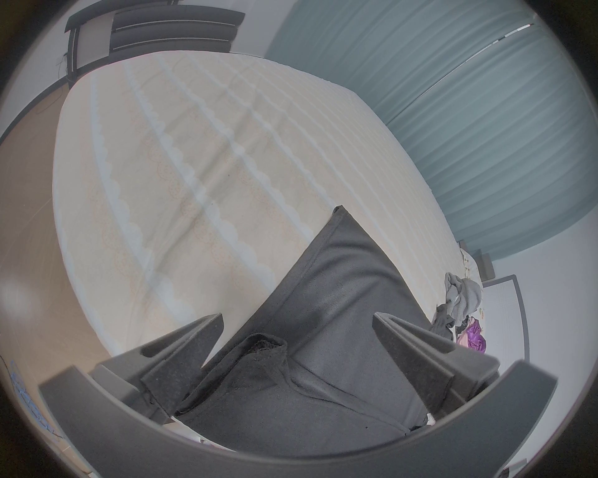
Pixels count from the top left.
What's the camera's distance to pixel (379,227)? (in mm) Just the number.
304
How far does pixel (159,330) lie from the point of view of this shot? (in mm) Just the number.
95
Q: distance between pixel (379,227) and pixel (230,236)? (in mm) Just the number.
277
